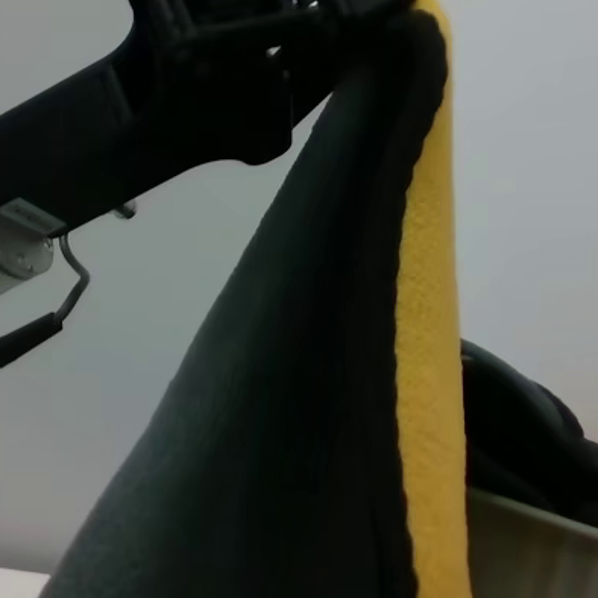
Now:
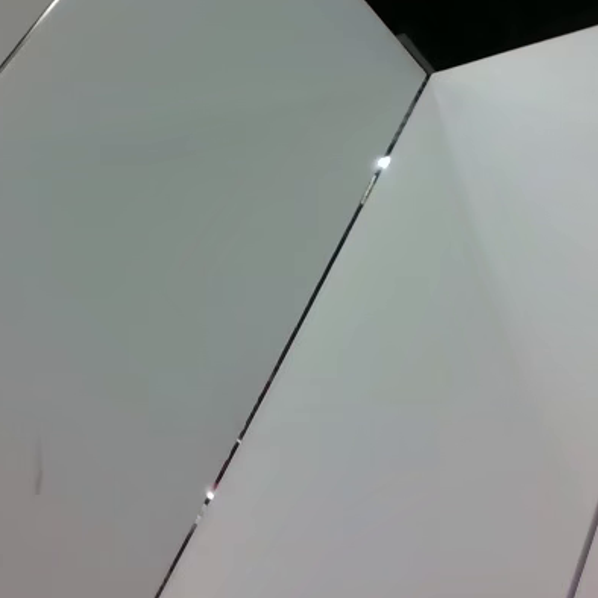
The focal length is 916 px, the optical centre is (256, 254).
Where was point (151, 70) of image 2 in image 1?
out of view
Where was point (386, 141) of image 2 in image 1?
out of view
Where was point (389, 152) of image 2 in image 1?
out of view
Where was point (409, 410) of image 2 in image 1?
out of view
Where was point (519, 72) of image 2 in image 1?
out of view
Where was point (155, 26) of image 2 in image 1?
out of view
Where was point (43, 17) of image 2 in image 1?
out of view
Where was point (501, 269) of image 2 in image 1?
out of view
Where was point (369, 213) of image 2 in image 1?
out of view
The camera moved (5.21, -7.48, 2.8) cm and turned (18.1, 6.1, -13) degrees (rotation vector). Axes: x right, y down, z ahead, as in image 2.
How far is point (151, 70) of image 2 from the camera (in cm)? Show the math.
In image 1: out of view, so can't triangulate
Depth by eye ≈ 86.8 cm
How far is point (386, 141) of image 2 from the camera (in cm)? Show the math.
In image 1: out of view, so can't triangulate
Depth by eye ≈ 105.2 cm
